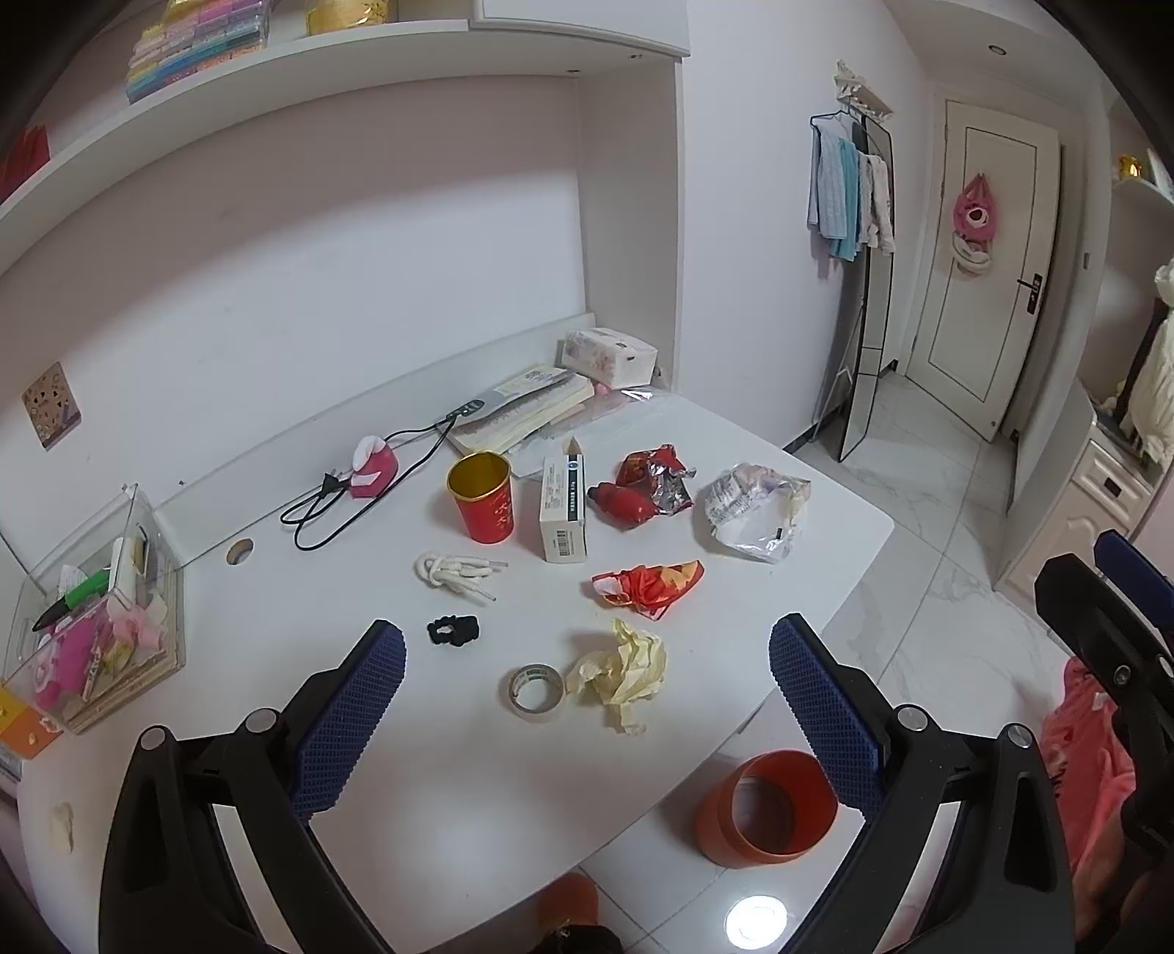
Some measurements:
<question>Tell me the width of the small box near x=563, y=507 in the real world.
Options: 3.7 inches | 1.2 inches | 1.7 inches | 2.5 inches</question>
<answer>1.7 inches</answer>
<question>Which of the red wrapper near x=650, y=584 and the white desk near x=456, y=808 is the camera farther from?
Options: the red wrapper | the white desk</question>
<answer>the red wrapper</answer>
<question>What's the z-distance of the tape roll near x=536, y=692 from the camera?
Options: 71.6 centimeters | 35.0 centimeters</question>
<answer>35.0 centimeters</answer>
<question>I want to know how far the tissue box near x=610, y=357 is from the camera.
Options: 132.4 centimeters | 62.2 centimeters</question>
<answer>62.2 centimeters</answer>
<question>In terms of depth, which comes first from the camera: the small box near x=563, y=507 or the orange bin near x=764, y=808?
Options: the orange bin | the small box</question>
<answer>the small box</answer>
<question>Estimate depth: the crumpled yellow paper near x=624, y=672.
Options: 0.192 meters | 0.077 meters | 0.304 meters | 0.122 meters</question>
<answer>0.304 meters</answer>
